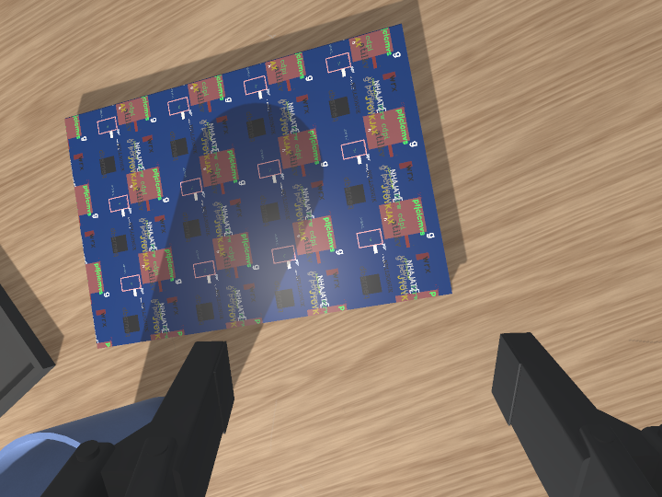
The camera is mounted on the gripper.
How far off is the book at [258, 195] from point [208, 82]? 3.2 inches.
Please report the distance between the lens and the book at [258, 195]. 10.8 inches.
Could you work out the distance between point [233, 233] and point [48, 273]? 5.9 inches.
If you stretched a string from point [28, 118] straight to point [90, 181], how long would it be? 3.1 inches.
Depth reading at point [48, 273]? 12.4 inches.
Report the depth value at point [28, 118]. 12.6 inches.
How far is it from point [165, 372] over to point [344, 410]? 4.8 inches.
